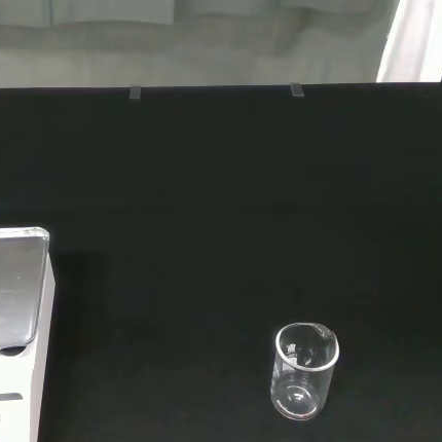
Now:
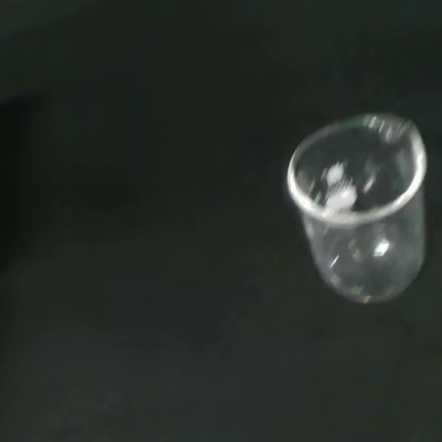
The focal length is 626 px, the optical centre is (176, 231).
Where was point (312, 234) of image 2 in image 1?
[276, 374]
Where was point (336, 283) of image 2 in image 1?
[279, 404]
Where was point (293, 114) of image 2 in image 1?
[261, 311]
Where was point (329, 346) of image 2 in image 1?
[272, 439]
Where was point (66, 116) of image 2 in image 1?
[120, 274]
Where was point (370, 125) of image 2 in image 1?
[315, 326]
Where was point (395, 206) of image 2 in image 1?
[321, 368]
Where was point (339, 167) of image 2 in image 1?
[295, 345]
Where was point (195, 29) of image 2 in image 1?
[206, 245]
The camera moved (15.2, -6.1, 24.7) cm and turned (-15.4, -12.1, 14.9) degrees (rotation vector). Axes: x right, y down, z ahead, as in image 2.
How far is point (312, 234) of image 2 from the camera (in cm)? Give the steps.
Match in image 1: (276, 374)
Lens distortion: small
Corrected for the turn = (276, 374) rotated by (15.4, 12.1, -14.9) degrees = (428, 159)
Disparity in x = 428 − 312 = 116 px
Pixels from centre = 428 − 176 = 252 px
Depth = (focal length × move right − pixels from centre × move ahead) / disparity = (626 × 15.2 − 252 × 24.7) / 116 = (9515.2 − 6224.4) / 116 = 3290.8 / 116 = 28.4 cm
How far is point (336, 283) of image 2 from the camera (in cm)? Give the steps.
Match in image 1: (279, 404)
Lens distortion: small
Corrected for the turn = (279, 404) rotated by (15.4, 12.1, -14.9) degrees = (437, 188)
Disparity in x = 437 − 336 = 101 px
Pixels from centre = 437 − 176 = 261 px
Depth = (focal length × move right − pixels from centre × move ahead) / disparity = (626 × 15.2 − 261 × 24.7) / 101 = (9515.2 − 6446.7) / 101 = 3068.5 / 101 = 30.4 cm
